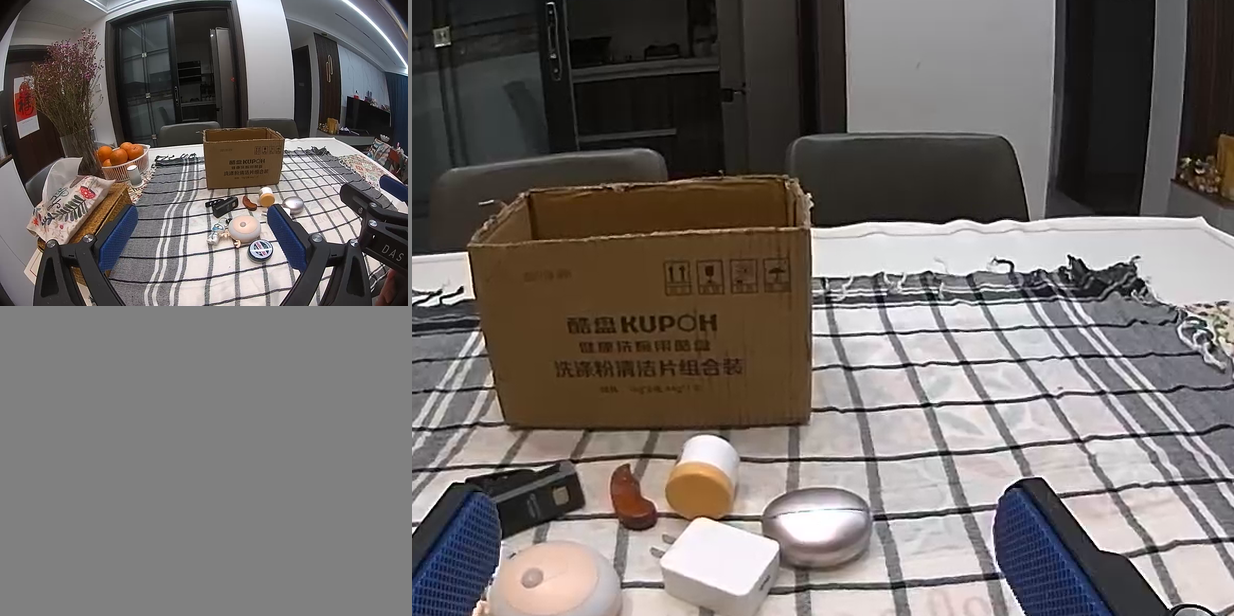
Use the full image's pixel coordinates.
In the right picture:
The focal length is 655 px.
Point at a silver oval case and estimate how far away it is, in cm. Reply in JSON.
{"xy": [817, 527], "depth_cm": 34.1}
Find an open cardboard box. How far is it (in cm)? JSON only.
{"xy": [646, 304], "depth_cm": 42.3}
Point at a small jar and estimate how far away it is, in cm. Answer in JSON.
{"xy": [704, 476], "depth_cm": 36.9}
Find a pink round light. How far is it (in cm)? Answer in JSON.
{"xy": [555, 594], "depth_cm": 29.4}
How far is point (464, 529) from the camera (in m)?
0.10
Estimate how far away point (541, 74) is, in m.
1.64
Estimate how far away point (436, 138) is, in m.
1.71
